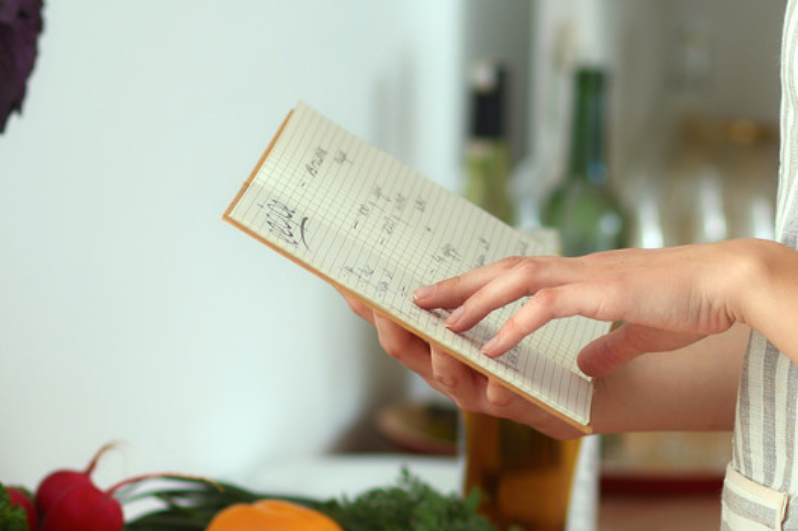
What is the real-world size of the bottle cap at 488,99 at its longest? Report lengths in feet. Reply in plain English.
In real life, the bottle cap at 488,99 is about 0.2 feet long.
Distance between the book page at 403,250 and the bottle cap at 488,99 please
Report lengths in feet. Reply in plain English.
Between the book page at 403,250 and the bottle cap at 488,99, the distance is 2.8 feet.
Of the two, the bottle cap at 488,99 and the book page at 403,250, which is closest to the camera? Reply in plain English.
Looking at the bottle cap at 488,99 and the book page at 403,250, the camera sits closer to the book page.
Can you estimate how long the book page at 403,250 is? Report lengths in feet. Reply in plain English.
Taking its longest dimension, the book page at 403,250 measures about 0.6 feet.
How much jaw opening does the bottle cap at 488,99 require? Report lengths in feet. Reply in plain English.
The bottle cap at 488,99 has a width of 0.1 feet.
